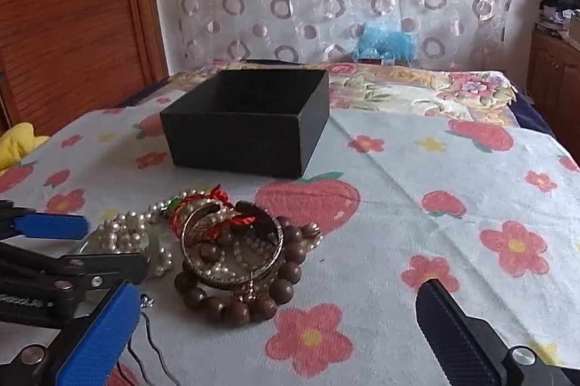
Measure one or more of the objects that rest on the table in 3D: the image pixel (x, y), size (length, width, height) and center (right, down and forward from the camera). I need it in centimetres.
brown wooden bead bracelet: [274, 250], [8.3, 7.5, 2.2], [-2.7, 4.2, 19.6] cm

